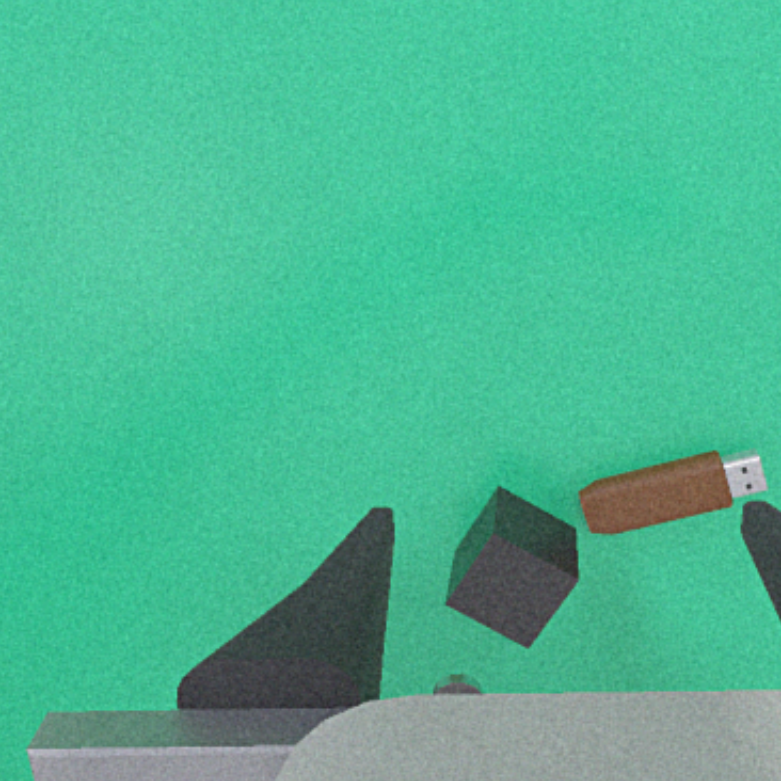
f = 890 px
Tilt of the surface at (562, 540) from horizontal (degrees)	90
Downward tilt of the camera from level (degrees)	66
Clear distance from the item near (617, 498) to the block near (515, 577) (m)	0.005
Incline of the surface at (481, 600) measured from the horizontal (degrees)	0
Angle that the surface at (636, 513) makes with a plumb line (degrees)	88
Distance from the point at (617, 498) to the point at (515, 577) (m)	0.038
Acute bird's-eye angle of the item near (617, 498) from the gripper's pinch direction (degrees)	17
